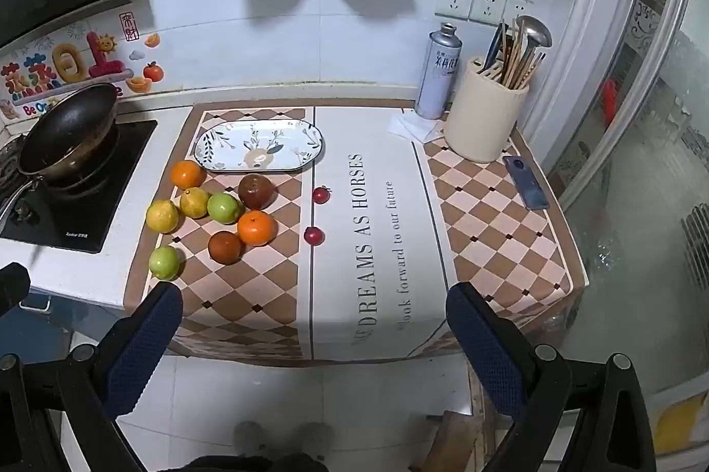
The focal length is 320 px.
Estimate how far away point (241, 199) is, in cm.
57.4
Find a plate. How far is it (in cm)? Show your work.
Pixel: (260, 147)
Opposite edges: (194, 147), (322, 145)
Size in the image = √((322 − 194)² + (147 − 145)²) = 128 px
Actual size ≈ 28.4 cm
Distance = focal length × actual size / size in the image = 320 × 28.4 / 128 = 71.0 cm
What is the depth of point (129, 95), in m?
0.787
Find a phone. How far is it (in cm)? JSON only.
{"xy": [534, 200], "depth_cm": 58.3}
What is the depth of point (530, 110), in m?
0.699
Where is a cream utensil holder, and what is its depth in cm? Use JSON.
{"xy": [483, 114], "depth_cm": 57.4}
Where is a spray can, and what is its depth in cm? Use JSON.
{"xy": [443, 46], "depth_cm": 60.3}
